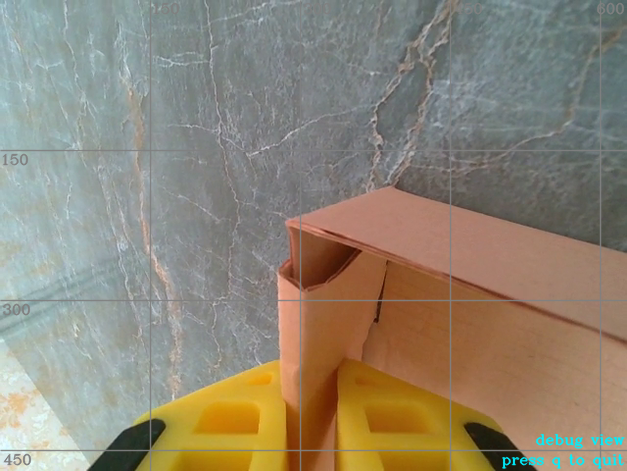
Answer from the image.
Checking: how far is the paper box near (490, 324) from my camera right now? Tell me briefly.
About 8.2 cm.

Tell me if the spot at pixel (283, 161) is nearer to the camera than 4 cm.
no

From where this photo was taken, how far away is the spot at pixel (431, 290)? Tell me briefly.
Maybe 8.7 cm.

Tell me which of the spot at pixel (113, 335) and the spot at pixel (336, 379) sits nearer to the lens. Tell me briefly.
The spot at pixel (336, 379), it seems.

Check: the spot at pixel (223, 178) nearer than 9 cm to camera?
no

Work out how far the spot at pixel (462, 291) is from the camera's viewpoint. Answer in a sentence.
It's 8.2 cm away.

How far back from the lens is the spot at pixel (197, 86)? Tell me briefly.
Approximately 11.4 cm.

